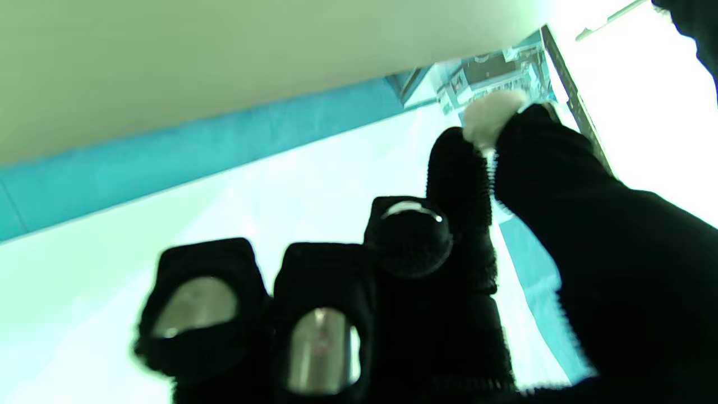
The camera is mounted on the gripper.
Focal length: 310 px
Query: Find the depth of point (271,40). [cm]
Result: roughly 33.1 cm
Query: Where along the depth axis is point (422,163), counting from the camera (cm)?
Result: roughly 69.5 cm
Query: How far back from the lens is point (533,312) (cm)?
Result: roughly 80.9 cm
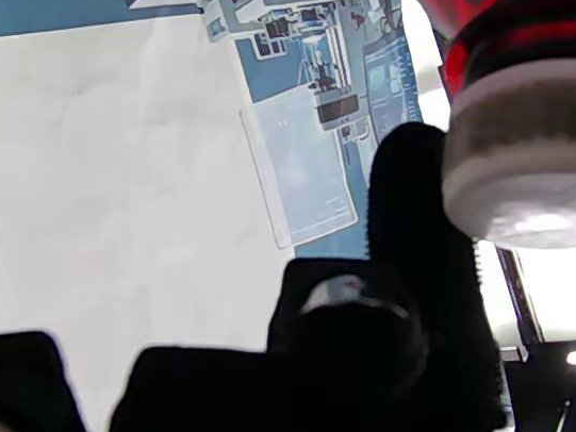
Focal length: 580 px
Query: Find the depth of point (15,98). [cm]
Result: roughly 57.5 cm
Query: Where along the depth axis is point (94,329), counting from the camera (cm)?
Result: roughly 60.7 cm
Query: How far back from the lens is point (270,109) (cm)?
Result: roughly 88.5 cm
